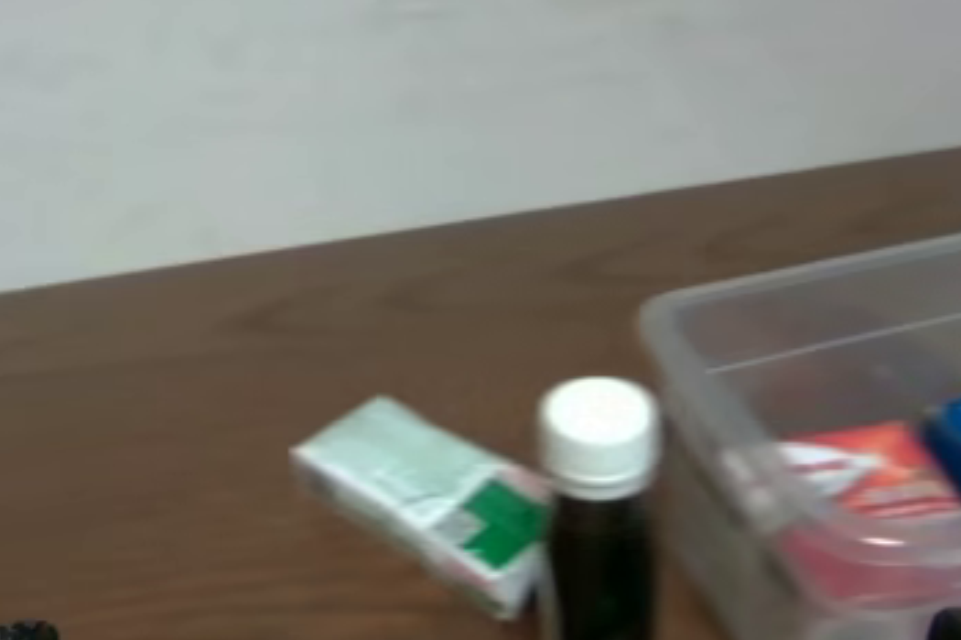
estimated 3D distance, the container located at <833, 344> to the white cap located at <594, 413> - 152 millimeters
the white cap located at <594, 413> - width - 31 millimeters
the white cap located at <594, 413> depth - 232 millimeters
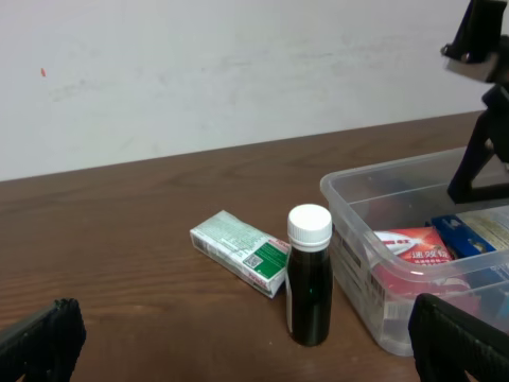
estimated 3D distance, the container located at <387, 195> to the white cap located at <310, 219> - 140 millimeters
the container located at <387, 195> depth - 330 millimeters
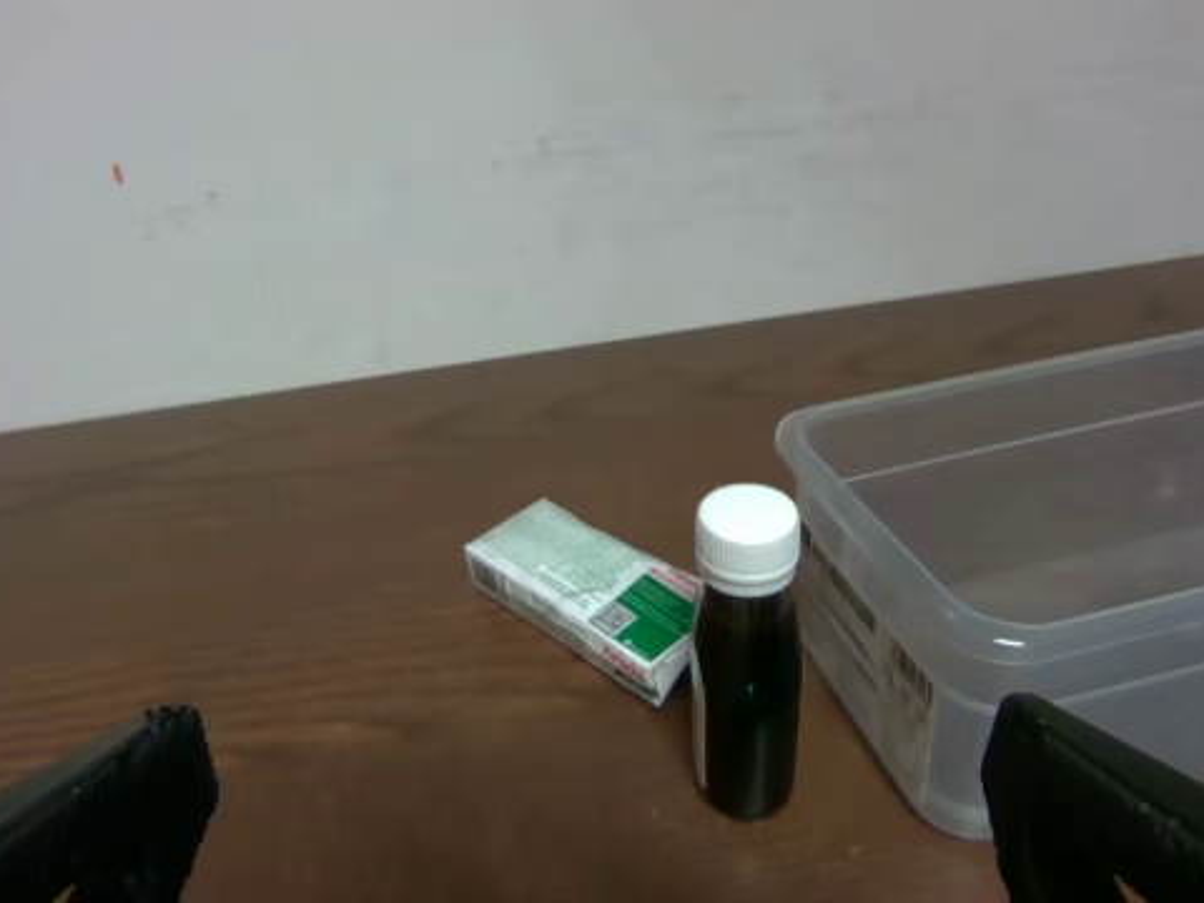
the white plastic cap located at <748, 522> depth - 228 millimeters
